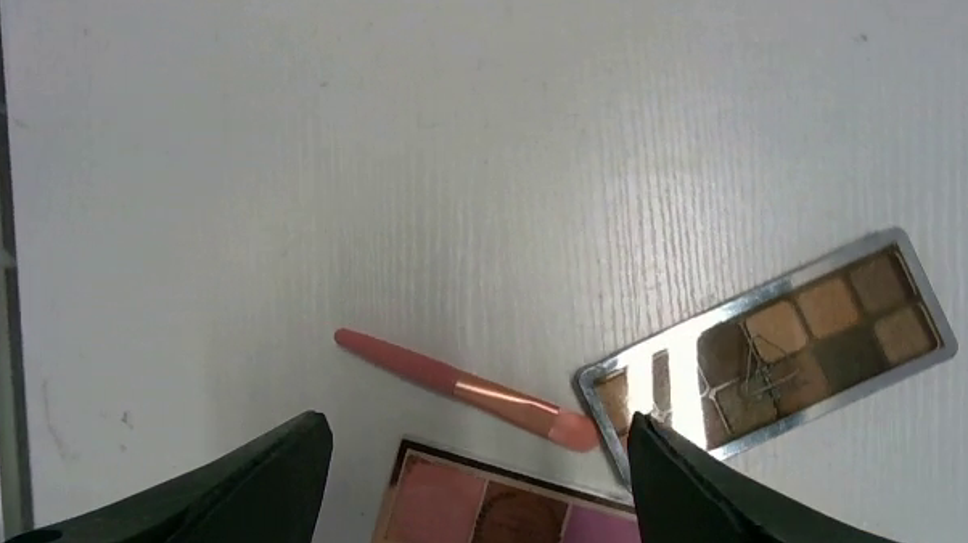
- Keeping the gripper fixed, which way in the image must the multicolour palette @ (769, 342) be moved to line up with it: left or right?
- left
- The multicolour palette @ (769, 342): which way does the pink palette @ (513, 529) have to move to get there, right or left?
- right
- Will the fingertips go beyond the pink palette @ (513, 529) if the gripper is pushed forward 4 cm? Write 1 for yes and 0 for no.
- 1
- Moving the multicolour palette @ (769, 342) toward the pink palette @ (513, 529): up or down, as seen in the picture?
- down
